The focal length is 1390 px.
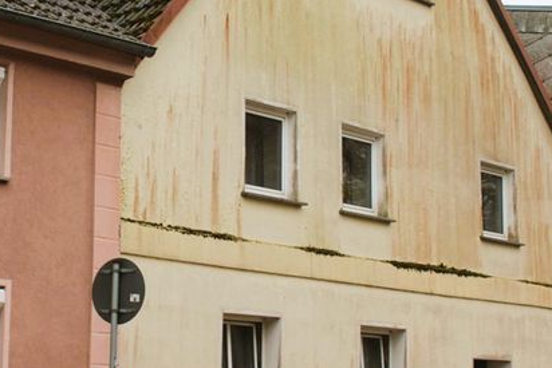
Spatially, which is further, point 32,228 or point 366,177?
point 366,177

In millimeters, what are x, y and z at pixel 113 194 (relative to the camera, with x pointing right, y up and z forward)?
(-1703, -113, 14527)

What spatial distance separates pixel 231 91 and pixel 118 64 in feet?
6.78

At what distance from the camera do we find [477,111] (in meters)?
20.6

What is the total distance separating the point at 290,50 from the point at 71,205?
4.30 meters

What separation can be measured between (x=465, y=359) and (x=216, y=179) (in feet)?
18.5

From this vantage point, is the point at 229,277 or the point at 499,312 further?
the point at 499,312

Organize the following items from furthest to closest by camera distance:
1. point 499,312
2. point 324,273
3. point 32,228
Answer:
1. point 499,312
2. point 324,273
3. point 32,228

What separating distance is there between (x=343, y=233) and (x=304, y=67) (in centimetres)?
217

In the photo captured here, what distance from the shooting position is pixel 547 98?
22.1 m

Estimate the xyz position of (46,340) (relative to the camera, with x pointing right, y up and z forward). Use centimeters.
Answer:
(-227, -156, 1369)

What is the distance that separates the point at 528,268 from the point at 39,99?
998 centimetres

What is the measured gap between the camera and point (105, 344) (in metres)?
14.2

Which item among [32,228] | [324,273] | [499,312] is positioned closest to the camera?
[32,228]

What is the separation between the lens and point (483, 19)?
21.0m

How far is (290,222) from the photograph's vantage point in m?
17.0

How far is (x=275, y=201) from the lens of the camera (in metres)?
16.7

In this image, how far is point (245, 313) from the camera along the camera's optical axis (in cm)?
1617

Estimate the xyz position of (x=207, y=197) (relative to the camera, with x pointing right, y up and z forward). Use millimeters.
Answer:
(-782, -152, 15790)

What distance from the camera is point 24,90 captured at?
13850 mm

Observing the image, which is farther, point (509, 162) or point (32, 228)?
point (509, 162)

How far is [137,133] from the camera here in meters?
15.0

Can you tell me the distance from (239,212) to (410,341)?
380cm
